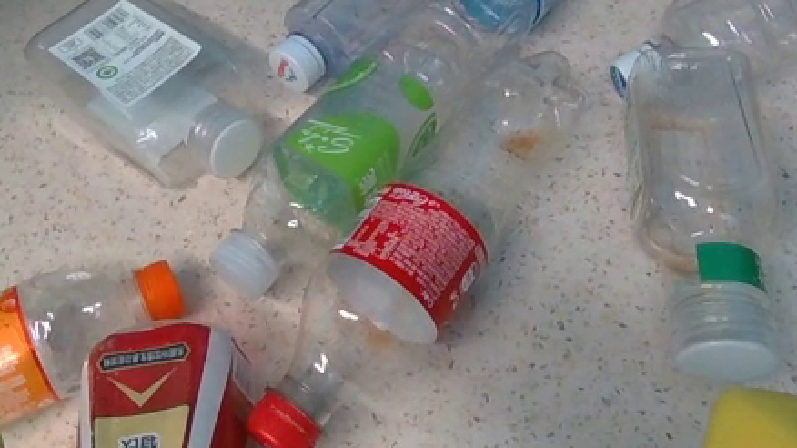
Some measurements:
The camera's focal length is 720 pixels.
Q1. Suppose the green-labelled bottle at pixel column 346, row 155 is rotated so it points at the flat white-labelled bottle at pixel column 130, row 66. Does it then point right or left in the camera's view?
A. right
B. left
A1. B

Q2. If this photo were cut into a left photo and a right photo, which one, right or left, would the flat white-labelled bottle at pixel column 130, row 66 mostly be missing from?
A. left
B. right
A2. B

